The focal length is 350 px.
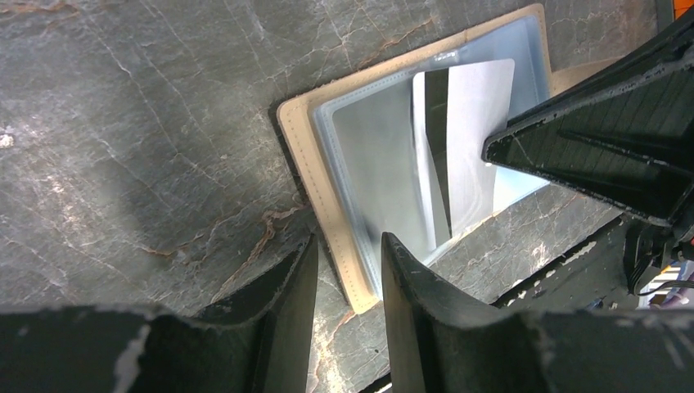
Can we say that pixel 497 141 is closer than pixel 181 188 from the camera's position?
No

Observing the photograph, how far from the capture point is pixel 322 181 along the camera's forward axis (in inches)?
5.78

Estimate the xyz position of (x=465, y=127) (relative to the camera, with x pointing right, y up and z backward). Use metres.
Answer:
(0.056, 0.035, -0.175)

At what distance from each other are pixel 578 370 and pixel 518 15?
0.203 metres

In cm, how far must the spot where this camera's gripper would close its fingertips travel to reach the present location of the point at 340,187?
2.3

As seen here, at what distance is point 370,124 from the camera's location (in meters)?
0.151

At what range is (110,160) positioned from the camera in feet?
0.360

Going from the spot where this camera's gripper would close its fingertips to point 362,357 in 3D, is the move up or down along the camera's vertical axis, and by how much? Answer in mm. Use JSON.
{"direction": "down", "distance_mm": 65}

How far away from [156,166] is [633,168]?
0.611ft

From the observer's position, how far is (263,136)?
0.434ft

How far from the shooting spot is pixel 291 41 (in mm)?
130

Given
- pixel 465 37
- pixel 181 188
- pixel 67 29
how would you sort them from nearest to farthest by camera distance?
pixel 67 29
pixel 181 188
pixel 465 37

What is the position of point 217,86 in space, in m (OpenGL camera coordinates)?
(-0.046, 0.038, -0.120)

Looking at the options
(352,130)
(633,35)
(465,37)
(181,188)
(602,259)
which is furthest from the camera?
(602,259)

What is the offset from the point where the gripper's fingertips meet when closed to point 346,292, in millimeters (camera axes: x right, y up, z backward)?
(-1, -26, -18)

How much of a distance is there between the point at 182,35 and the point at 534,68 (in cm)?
18.0

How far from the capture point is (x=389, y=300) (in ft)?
0.364

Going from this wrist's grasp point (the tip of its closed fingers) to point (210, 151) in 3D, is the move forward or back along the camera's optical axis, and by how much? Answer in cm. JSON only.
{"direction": "back", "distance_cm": 2.5}

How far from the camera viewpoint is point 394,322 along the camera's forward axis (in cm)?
9.9

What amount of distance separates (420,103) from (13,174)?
0.477 feet

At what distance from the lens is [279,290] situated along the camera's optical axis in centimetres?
8.8

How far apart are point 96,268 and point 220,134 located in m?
0.059

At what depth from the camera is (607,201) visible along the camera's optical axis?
15.4 cm

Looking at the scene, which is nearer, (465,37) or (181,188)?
(181,188)

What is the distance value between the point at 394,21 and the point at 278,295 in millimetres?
123

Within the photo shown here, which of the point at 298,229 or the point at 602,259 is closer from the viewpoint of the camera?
the point at 298,229

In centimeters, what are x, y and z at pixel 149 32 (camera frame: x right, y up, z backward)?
(-6.2, 5.1, -10.8)
